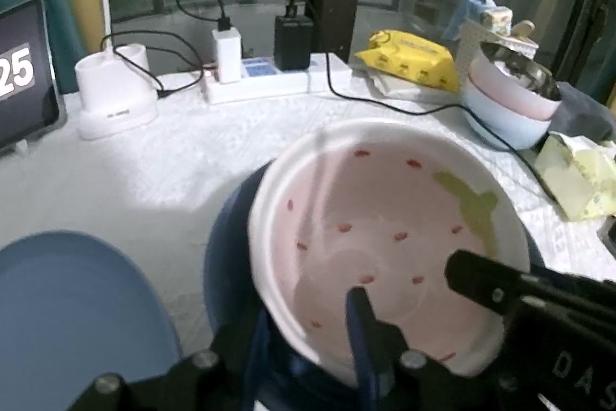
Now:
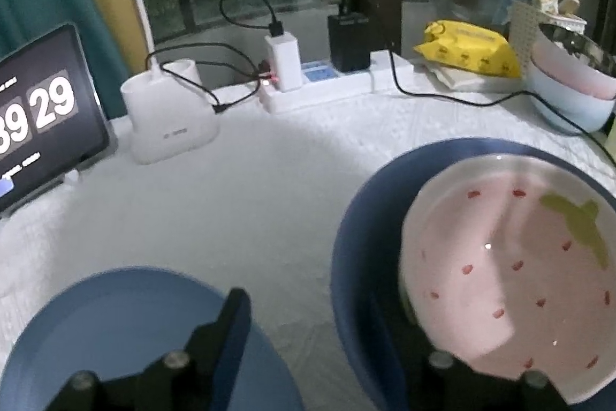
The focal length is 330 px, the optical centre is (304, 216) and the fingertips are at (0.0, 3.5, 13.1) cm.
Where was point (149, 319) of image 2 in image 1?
[69, 280]
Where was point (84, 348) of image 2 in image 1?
[13, 304]
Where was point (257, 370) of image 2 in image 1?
[153, 338]
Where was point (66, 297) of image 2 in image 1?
[0, 256]
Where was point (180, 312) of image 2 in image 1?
[95, 275]
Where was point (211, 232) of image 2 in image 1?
[135, 209]
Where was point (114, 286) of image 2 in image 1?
[43, 249]
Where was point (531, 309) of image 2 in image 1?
[406, 283]
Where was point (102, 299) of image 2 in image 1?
[32, 259]
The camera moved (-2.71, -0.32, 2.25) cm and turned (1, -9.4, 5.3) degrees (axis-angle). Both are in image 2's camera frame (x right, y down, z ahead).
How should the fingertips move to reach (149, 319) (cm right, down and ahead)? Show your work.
Same point in image 1: (69, 280)
Lens distortion: too large to triangulate
Depth ≈ 17.2 cm
Right of the camera ≈ -9.2 cm
Down from the camera ≈ 6.1 cm
From the fingertips = (right, down, depth) - fingertips = (-9.2, 6.1, 17.2) - (0.0, 3.5, 13.1) = (-9.2, 2.6, 4.1) cm
Between the fingers? no
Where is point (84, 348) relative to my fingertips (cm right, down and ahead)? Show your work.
Same point in image 1: (13, 304)
Lens distortion: too large to triangulate
Depth ≈ 16.2 cm
Right of the camera ≈ -14.0 cm
Down from the camera ≈ 8.3 cm
From the fingertips = (right, down, depth) - fingertips = (-14.0, 8.3, 16.2) - (0.0, 3.5, 13.1) = (-14.0, 4.8, 3.1) cm
Between the fingers? no
